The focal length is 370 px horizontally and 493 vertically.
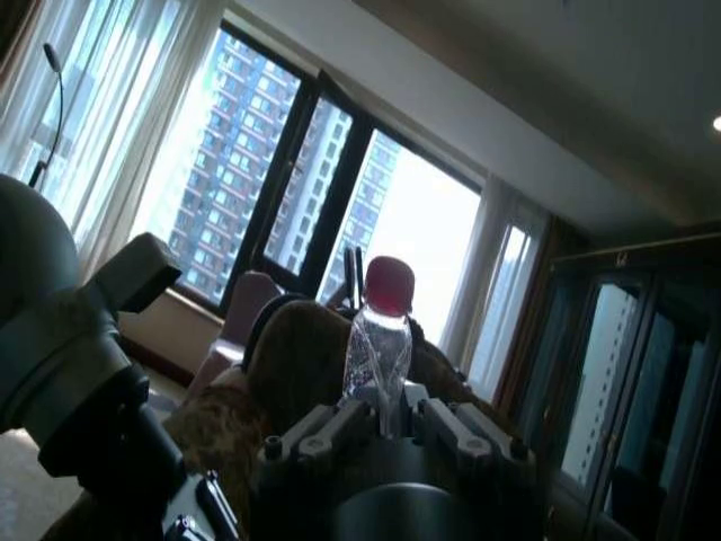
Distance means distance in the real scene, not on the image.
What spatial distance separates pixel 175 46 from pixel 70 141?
0.845m

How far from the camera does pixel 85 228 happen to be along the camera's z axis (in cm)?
247.7

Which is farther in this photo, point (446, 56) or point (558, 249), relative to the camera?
point (558, 249)

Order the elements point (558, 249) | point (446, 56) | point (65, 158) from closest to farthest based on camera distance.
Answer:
1. point (446, 56)
2. point (65, 158)
3. point (558, 249)

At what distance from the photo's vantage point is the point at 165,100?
2.582m

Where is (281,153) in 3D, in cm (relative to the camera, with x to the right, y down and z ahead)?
(-64.0, -70.2, 281.8)

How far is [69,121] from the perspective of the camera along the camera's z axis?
2450 mm

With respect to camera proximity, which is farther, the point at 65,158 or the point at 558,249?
the point at 558,249

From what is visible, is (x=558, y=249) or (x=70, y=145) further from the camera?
(x=558, y=249)

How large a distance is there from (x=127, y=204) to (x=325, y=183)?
140.5 centimetres

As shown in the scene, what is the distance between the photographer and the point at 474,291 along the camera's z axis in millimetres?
2994

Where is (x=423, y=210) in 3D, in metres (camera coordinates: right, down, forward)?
(0.491, -0.410, 3.065)

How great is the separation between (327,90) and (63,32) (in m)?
1.748

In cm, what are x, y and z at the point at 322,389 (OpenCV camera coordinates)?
(-12.4, 25.6, 109.8)

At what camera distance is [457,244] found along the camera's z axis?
3060 mm

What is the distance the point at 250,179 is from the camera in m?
2.827

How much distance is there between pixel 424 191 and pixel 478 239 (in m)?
0.535

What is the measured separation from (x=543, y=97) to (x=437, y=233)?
1167 millimetres

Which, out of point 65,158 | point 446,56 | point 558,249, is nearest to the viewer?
point 446,56

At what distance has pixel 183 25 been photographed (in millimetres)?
2580

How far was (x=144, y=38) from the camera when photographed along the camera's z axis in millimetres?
2512

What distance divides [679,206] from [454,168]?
4.876 ft

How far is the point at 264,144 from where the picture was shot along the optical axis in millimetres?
2839
